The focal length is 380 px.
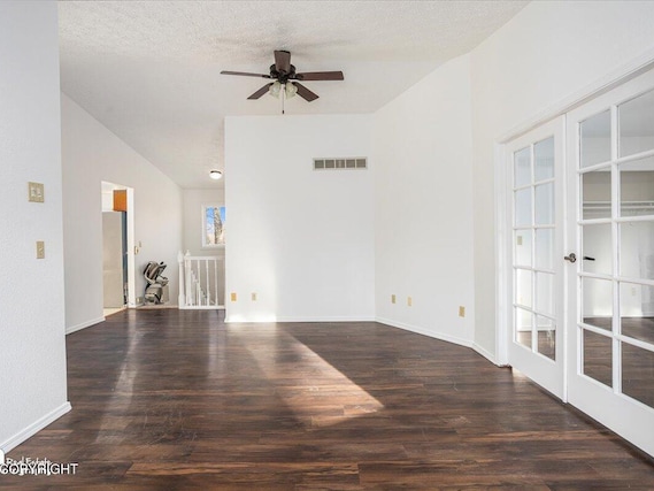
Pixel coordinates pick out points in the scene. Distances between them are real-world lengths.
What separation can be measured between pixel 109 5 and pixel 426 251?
152 inches

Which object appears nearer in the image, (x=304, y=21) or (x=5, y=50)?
(x=5, y=50)

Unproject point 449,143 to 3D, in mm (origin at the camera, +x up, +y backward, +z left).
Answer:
(1123, -4242, -1348)

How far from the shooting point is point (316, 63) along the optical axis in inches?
164

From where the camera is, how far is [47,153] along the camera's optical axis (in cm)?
245

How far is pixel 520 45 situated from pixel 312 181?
10.1 feet

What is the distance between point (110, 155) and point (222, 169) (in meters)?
2.54

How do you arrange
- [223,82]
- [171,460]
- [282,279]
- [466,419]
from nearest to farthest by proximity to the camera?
[171,460] < [466,419] < [223,82] < [282,279]

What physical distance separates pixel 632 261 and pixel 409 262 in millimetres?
2756

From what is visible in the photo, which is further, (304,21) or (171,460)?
(304,21)

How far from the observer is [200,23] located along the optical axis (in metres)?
3.32

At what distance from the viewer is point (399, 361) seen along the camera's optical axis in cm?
361

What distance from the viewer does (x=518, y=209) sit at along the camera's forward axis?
130 inches

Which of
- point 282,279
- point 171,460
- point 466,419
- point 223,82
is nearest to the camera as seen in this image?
point 171,460

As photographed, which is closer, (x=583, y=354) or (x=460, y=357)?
(x=583, y=354)

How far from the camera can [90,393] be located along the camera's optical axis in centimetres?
289

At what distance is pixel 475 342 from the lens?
399 cm

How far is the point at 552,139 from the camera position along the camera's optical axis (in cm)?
283

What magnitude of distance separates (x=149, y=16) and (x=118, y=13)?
0.79ft

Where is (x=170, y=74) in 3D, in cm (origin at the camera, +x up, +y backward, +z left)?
(195, -434, 178)

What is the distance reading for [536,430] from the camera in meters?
2.32

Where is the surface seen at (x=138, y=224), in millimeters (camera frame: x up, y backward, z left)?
(381, -6987, 3466)

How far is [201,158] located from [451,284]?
210 inches
